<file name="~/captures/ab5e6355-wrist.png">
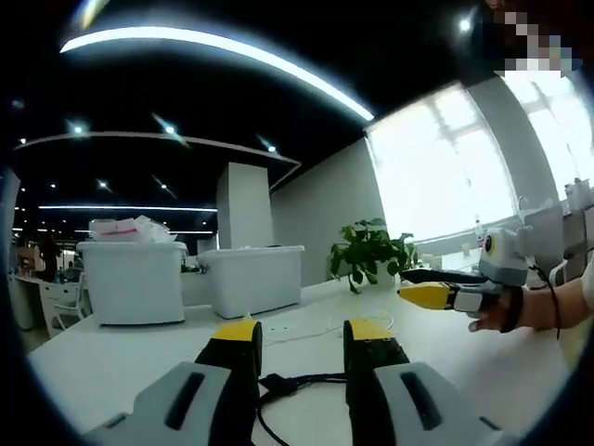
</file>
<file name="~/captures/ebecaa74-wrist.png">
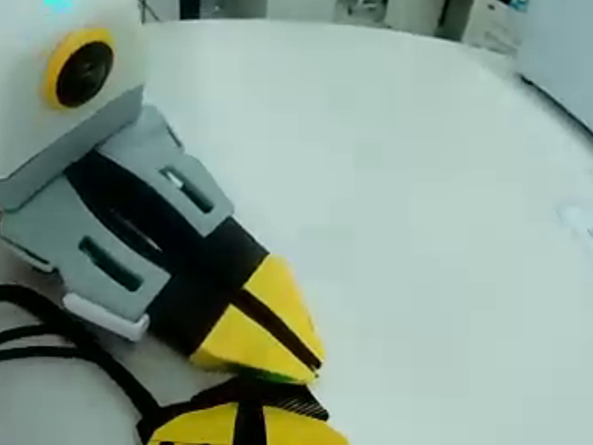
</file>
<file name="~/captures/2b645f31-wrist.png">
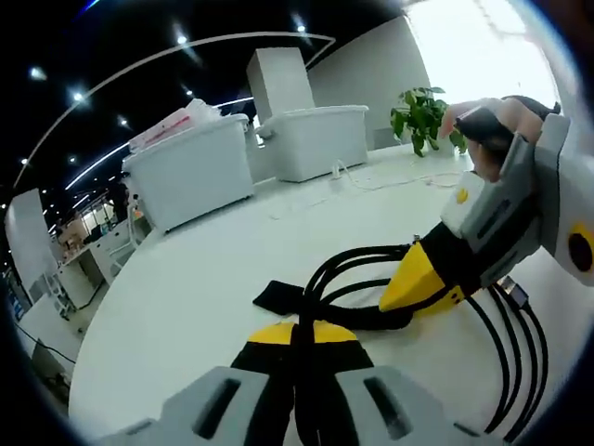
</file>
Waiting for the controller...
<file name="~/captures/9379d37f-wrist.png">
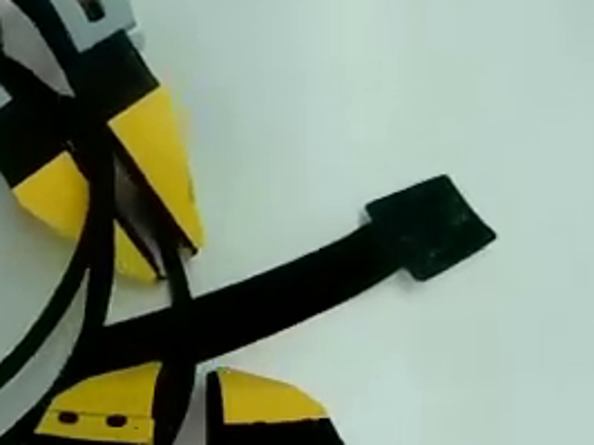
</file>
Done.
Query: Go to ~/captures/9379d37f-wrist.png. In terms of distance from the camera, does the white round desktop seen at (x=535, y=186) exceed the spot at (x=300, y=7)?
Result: No
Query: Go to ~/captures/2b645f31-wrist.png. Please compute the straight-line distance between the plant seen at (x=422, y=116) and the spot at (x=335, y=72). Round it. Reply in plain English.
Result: About 3.23 m apart.
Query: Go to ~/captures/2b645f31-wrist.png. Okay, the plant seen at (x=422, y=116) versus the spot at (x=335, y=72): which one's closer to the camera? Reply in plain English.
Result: The plant seen at (x=422, y=116), it seems.
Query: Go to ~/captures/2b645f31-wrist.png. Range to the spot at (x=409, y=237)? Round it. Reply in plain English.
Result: 0.21 m, roughly.
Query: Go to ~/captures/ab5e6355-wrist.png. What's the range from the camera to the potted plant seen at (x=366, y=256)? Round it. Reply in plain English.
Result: Looks like 0.79 m.
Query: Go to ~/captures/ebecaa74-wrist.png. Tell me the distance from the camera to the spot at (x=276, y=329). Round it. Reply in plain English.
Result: I'd say 0.14 m.
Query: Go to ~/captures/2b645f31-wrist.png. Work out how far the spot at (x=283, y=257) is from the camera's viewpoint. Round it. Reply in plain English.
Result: Roughly 0.25 m.
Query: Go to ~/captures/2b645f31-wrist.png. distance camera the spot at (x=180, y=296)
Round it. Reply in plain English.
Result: Approximately 0.21 m.
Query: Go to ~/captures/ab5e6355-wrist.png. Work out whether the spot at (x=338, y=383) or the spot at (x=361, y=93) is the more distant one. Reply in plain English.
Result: I'd go with the spot at (x=361, y=93).
